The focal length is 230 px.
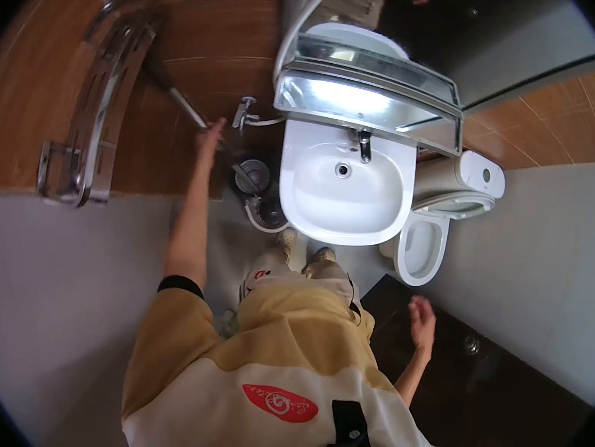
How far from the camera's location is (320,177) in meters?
0.78

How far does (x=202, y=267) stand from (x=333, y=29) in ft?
2.75

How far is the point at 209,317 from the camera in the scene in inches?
10.99

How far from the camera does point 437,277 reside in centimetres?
106.3

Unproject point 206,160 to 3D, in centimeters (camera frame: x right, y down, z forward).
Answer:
(-20.0, -13.8, 46.4)

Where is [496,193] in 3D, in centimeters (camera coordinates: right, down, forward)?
(84.6, -12.1, 69.0)

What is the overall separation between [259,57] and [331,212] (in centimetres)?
50.1

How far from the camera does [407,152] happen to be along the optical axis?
670 mm

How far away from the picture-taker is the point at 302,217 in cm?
68.9

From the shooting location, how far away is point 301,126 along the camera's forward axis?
0.62 metres

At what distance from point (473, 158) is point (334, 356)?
0.85m

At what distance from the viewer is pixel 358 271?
149.1 cm

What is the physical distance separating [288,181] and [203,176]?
0.856 feet

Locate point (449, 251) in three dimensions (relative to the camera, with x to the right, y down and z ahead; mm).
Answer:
(843, 159, 1062)

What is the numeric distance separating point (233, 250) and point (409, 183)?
1022 millimetres

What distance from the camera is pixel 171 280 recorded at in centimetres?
29.3

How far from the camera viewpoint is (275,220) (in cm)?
133.1

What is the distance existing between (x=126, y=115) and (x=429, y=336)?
2.901ft
